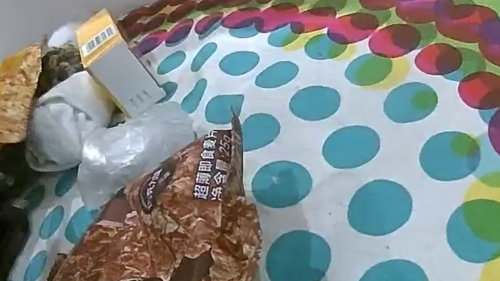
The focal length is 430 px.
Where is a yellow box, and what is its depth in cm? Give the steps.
Position in the image: (109, 57)
Endpoints: (95, 80), (133, 53)
Apparent size = sqrt((133 - 95)**2 + (80 - 53)**2) = 47 px
Actual size ~ 2.8 cm
Distance = focal length * actual size / apparent size = 430 * 2.8 / 47 = 25.6 cm
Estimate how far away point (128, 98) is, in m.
0.263
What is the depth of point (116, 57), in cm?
24.5
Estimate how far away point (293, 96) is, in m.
0.203
